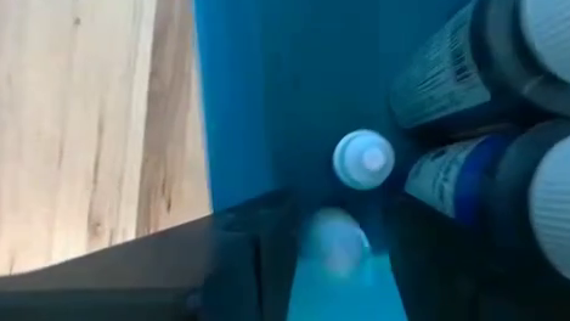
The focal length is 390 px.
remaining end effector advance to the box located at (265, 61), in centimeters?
5.7

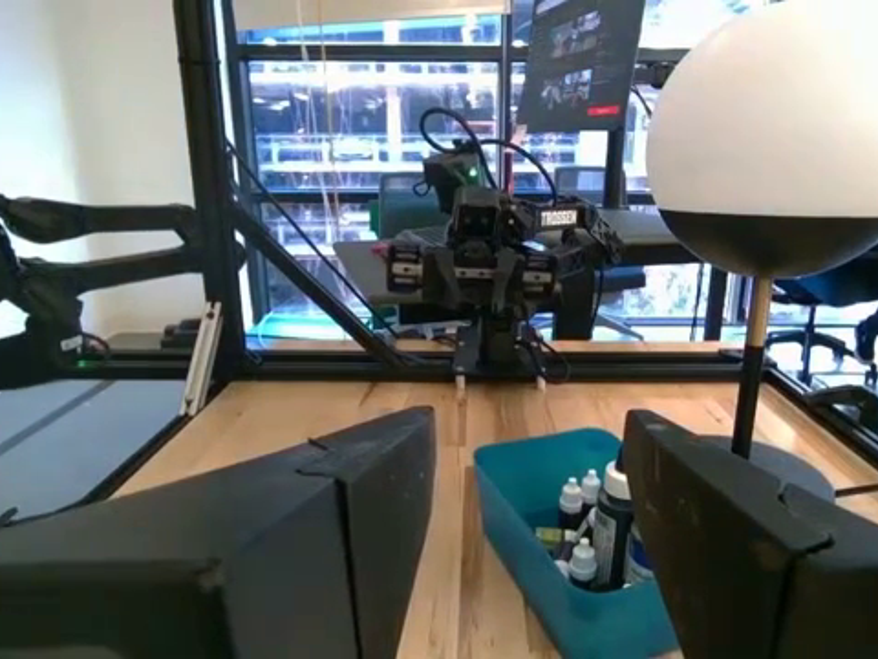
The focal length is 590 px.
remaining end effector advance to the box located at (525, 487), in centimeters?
32.2

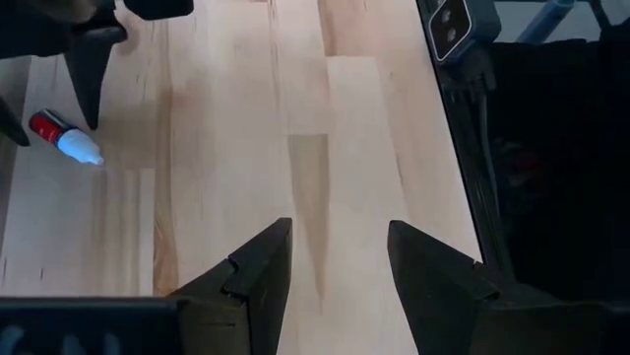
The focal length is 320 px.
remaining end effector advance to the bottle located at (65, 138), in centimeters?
10.7

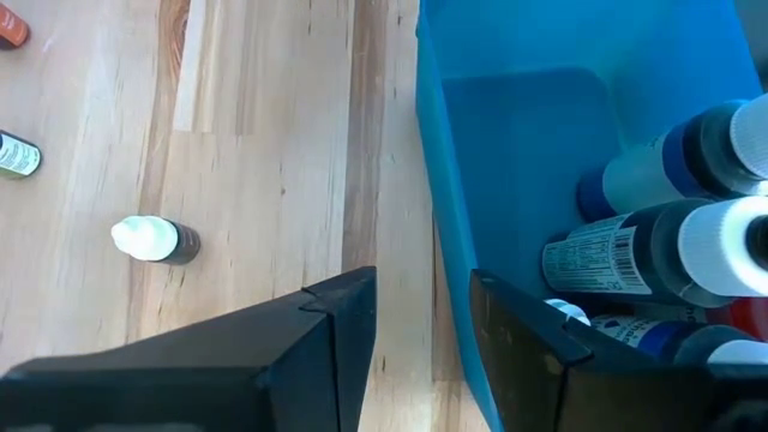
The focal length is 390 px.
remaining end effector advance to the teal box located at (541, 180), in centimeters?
10.4

